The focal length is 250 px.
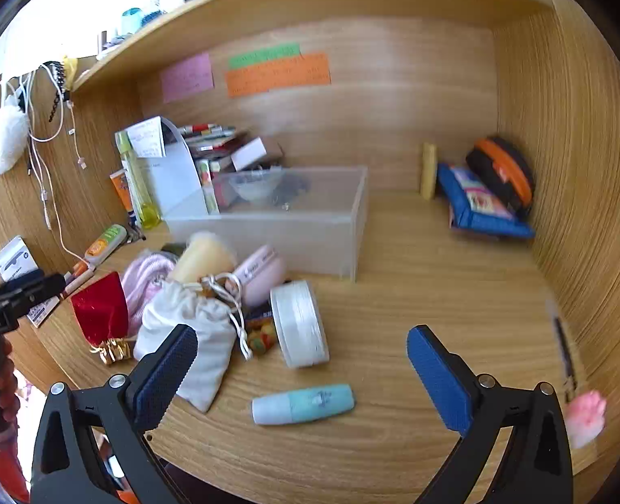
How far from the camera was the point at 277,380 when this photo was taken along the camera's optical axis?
17.9 cm

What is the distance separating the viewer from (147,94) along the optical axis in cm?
42.6

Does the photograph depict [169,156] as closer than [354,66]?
No

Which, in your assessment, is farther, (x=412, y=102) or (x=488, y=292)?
(x=412, y=102)

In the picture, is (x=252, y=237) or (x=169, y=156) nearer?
(x=252, y=237)

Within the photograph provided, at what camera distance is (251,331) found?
205 millimetres

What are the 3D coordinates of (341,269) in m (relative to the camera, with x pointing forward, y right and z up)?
(0.264, 0.034, -0.018)

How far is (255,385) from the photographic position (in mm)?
176

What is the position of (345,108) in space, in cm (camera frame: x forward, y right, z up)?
(39.8, 6.7, 26.0)

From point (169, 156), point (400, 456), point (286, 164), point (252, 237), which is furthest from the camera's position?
point (286, 164)

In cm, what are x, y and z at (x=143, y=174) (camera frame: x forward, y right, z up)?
(42.3, -34.7, 16.6)

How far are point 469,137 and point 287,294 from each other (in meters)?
0.437

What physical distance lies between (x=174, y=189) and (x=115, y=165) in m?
0.189

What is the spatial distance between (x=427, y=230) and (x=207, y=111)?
0.489m

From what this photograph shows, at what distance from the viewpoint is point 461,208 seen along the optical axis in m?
0.275

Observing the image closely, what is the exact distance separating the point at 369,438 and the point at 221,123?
56.4cm

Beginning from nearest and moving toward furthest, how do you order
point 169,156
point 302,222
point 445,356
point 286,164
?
point 445,356, point 302,222, point 169,156, point 286,164

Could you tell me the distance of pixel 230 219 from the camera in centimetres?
26.1

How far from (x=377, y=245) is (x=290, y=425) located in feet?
0.778

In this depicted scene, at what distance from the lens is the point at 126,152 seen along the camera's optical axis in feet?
1.174

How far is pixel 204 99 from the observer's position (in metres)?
0.428

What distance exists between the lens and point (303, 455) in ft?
0.414

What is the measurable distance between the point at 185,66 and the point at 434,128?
1.716 feet
